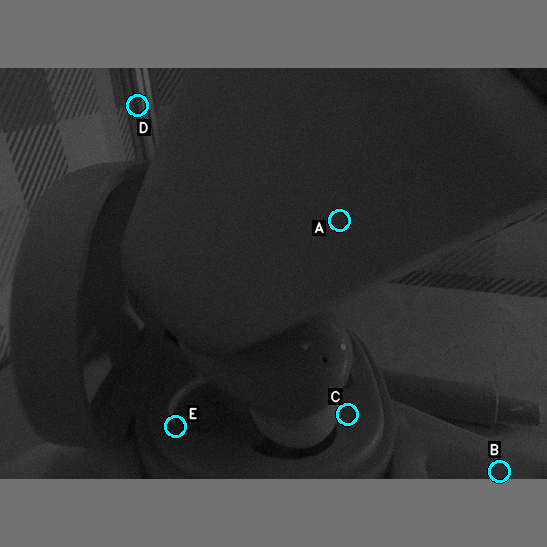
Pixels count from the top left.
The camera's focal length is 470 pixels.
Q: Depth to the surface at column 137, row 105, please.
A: 0.758m
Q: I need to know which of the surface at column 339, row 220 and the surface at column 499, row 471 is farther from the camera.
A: The surface at column 499, row 471
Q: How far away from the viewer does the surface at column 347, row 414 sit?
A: 0.069m
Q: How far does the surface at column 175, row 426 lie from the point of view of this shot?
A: 0.066m
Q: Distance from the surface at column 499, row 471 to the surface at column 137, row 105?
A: 0.799m
